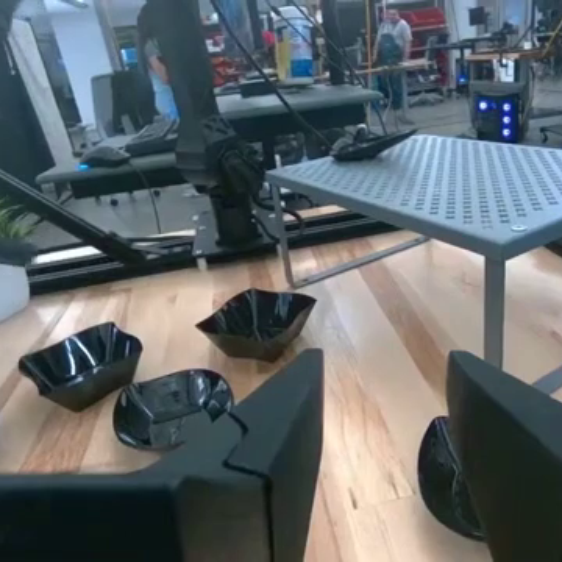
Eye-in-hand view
In reality, the glossy black squarish plate at (255, 325) is 9.1 cm wide.
The glossy black mini plate at (169, 406) has a depth from the camera of 38.8 cm.
The segment joining the glossy black squarish plate at (255, 325) and the glossy black mini plate at (169, 406) has a length of 12.8 cm.
